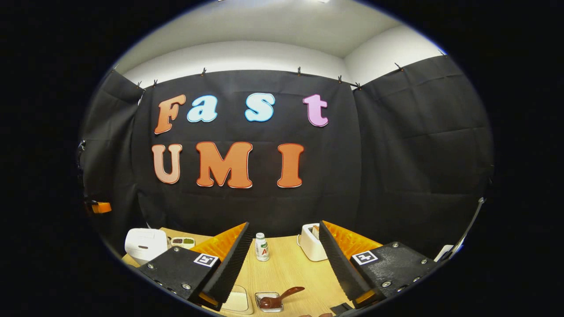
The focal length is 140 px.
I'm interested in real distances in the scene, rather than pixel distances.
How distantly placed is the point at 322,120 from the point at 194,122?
35.23 inches

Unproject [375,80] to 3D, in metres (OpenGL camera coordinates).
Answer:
(0.800, 0.789, -0.814)

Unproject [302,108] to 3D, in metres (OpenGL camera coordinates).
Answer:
(0.138, 0.421, -0.918)

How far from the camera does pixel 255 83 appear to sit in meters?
0.869

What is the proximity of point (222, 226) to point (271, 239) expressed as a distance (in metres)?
0.337

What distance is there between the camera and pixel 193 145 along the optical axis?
2.521 ft

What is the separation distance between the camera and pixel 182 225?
73.0cm

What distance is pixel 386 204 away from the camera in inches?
27.19

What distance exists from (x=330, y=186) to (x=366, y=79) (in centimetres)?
123.8

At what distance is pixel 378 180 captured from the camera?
0.802 meters

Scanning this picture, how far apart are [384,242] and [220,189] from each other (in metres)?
1.157

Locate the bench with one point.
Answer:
[286, 273]

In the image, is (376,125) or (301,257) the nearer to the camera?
(301,257)

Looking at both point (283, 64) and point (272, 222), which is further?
point (283, 64)

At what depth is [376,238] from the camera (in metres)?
0.659

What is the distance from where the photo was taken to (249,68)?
0.920 m

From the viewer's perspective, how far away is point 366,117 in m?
0.959

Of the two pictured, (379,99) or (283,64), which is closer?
(379,99)
